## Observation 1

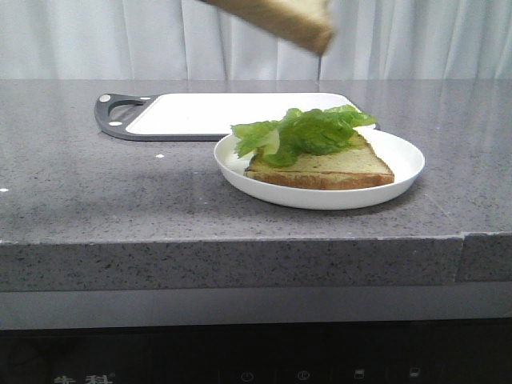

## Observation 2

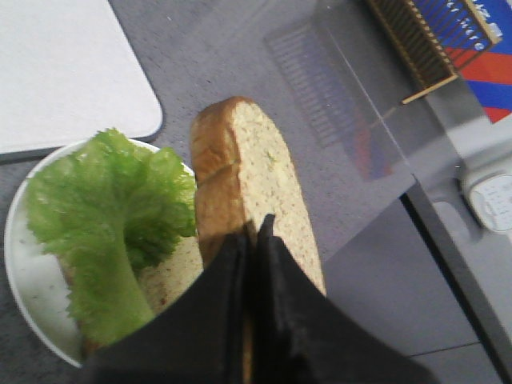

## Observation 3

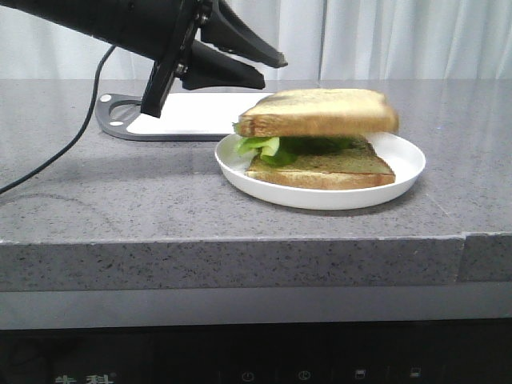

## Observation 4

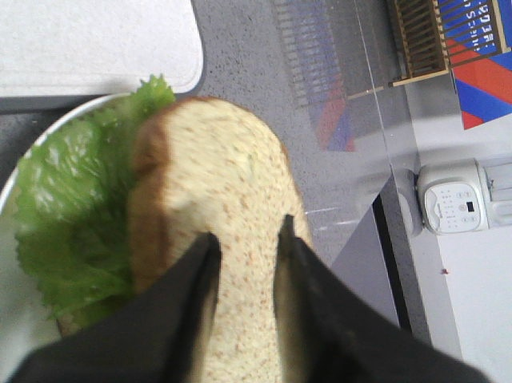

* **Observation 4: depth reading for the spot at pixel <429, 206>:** 118.7 cm.
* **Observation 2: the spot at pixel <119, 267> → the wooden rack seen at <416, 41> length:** 126.9 cm.
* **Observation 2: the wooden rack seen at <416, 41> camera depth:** 126.1 cm.
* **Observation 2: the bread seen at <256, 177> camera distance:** 14.4 cm.
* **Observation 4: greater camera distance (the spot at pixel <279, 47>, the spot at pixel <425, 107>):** The spot at pixel <425, 107>.
